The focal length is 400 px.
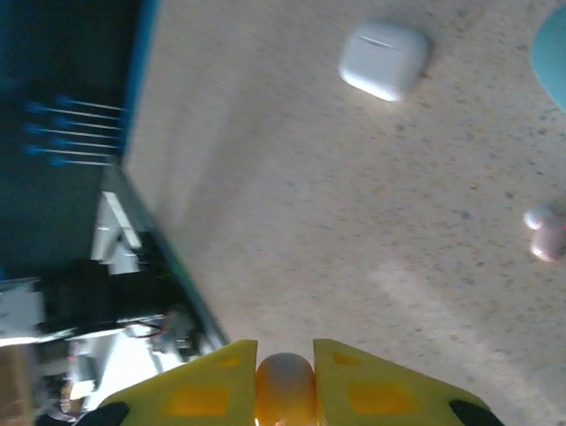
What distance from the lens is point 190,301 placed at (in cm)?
48.6

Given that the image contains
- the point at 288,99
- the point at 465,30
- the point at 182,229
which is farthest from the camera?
the point at 182,229

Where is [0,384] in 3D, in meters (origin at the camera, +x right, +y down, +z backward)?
(-1.234, 0.746, -1.692)

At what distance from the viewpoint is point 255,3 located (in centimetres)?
38.2

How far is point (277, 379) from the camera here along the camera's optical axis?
0.085 m

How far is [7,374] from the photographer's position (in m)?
1.732

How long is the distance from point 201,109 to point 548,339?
1.314 ft

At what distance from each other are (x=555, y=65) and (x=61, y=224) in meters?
0.793

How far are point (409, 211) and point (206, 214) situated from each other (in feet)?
0.869

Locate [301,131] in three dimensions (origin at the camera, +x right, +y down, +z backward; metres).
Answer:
(0.015, -0.069, -0.336)

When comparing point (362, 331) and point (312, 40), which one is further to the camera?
point (312, 40)

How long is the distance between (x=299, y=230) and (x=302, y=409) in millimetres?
258

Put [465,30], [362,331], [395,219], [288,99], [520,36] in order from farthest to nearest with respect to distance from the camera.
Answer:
[288,99] > [362,331] > [395,219] > [465,30] > [520,36]

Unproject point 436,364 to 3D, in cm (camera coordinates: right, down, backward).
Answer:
(9.6, 9.4, -24.5)

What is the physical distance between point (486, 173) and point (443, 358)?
0.375 ft

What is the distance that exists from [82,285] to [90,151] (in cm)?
33.6

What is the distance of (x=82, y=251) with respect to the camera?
803 millimetres

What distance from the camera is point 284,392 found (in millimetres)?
83

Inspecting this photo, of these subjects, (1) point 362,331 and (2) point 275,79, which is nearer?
(1) point 362,331

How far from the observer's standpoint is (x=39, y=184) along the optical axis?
0.682 m

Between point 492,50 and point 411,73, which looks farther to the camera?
point 411,73

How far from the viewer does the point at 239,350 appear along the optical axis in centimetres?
8.2

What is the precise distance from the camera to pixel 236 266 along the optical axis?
41.3 cm
